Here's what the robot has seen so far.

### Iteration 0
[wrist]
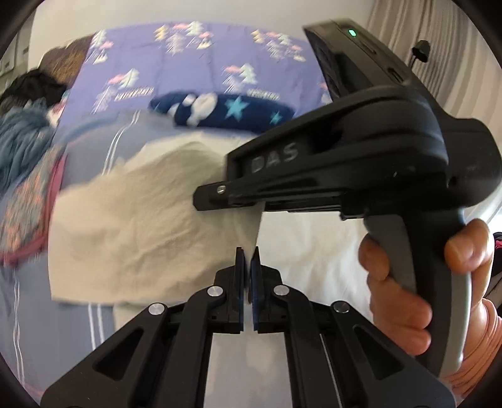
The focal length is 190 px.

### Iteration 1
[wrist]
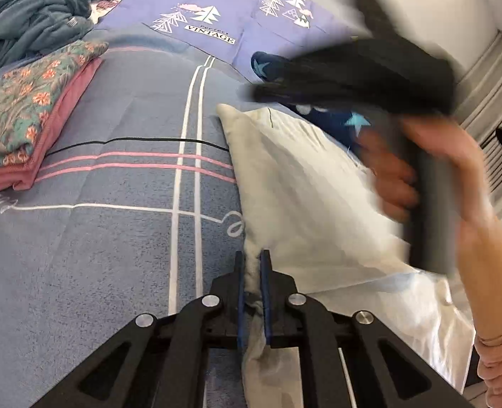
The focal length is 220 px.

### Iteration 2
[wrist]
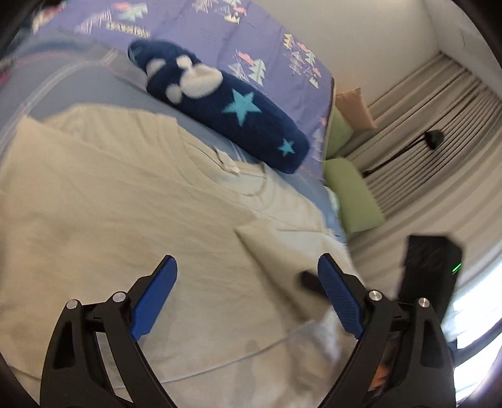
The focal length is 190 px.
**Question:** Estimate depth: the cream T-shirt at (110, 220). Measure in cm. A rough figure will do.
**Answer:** 10

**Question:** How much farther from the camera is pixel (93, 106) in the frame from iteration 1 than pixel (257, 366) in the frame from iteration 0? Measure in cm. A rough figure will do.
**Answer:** 7

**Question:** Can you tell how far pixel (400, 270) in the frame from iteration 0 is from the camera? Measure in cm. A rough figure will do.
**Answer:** 6

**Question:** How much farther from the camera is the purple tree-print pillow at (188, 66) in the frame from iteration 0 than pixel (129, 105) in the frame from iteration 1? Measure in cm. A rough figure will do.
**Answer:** 52

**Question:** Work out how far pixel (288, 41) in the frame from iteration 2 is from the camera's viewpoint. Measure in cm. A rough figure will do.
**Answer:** 78

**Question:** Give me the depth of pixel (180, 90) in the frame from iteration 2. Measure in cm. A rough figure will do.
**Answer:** 24

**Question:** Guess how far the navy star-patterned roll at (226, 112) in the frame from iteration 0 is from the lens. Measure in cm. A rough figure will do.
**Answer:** 41

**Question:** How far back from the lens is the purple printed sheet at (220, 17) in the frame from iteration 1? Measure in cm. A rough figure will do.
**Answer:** 58

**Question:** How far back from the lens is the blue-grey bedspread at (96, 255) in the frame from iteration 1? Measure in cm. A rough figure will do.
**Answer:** 9

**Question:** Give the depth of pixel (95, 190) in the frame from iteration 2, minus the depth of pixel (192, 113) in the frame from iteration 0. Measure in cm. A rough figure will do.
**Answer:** -31

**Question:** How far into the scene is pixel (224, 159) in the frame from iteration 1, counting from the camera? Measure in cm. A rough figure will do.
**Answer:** 17

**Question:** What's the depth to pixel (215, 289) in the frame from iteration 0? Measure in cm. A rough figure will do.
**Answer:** 8

